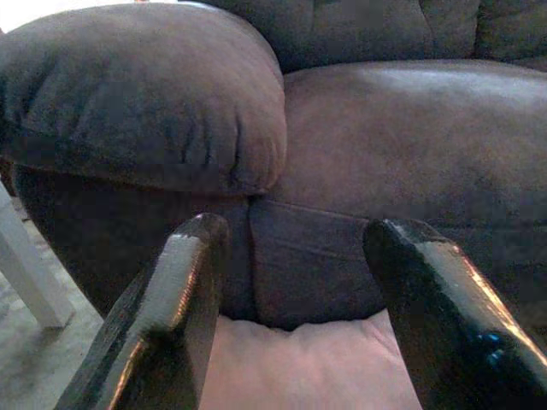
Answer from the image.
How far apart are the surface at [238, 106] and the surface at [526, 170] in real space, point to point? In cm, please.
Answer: 30 cm
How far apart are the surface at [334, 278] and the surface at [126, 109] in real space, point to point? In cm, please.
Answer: 25 cm
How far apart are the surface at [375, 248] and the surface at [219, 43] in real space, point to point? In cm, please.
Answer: 31 cm
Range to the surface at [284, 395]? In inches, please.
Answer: 13 in
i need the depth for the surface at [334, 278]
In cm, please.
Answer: 35 cm
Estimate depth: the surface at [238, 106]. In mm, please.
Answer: 275 mm
